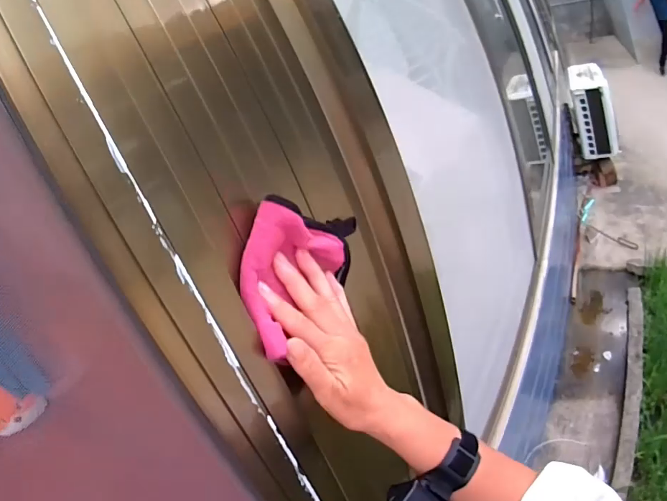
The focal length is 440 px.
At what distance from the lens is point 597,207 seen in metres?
2.810

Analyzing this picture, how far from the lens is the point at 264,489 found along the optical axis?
0.324m

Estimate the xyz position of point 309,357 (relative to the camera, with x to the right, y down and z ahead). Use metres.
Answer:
(-0.017, 0.080, 0.325)

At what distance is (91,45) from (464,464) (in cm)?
43.0

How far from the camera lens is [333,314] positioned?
359 mm

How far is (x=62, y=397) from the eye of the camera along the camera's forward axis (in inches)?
39.07

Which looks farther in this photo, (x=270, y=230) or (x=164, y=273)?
(x=270, y=230)

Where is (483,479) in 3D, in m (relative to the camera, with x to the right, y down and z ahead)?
(0.144, 0.192, 0.338)

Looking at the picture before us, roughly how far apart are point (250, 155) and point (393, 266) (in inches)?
8.84

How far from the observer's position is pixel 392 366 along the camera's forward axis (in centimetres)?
54.3

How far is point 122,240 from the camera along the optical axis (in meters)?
0.233

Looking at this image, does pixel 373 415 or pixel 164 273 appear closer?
pixel 164 273

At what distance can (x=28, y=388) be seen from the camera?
70.2 cm

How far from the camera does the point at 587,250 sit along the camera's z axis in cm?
237.6

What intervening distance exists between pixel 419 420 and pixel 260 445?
0.134 metres

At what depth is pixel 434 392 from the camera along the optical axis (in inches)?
22.47

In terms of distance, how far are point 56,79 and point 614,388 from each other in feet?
7.210

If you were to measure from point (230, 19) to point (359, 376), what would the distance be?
315 millimetres

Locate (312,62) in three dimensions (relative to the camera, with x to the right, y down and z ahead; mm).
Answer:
(-13, -183, 407)

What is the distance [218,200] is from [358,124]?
0.184 metres
